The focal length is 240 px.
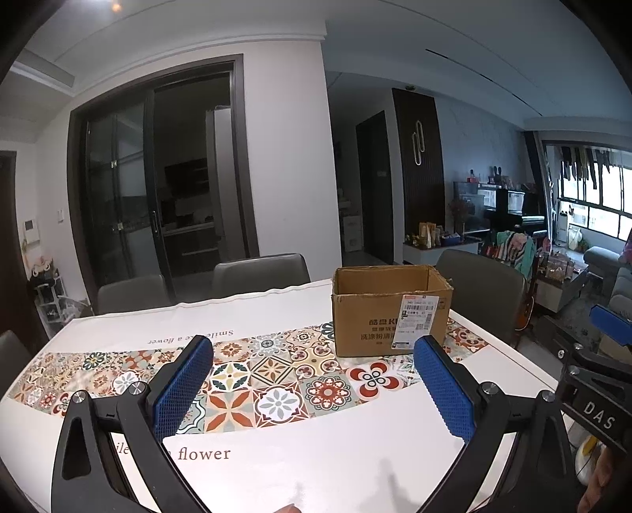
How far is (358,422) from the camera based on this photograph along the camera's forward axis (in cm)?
32.2

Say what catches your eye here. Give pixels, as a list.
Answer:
- white ceiling [435,47]

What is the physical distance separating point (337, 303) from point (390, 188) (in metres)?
2.847

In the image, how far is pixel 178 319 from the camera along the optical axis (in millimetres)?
691

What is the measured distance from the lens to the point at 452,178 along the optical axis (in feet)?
8.764

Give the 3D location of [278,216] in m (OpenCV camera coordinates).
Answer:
(-0.232, -0.349, 1.603)

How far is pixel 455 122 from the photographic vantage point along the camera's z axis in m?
2.451

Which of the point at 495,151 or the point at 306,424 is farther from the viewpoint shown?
the point at 495,151

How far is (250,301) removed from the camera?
796mm

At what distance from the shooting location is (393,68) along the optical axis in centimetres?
185.0

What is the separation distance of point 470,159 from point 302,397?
3.644 metres

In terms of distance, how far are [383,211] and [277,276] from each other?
266.9cm

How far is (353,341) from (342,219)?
11.449 feet

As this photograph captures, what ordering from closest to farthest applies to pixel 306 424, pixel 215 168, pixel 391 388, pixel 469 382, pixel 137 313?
pixel 469 382, pixel 306 424, pixel 391 388, pixel 137 313, pixel 215 168

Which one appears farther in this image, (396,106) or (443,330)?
(396,106)

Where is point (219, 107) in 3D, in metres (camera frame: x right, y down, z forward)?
(-0.722, -1.234, 1.463)

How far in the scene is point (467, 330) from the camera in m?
0.500

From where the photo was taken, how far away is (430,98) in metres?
2.289
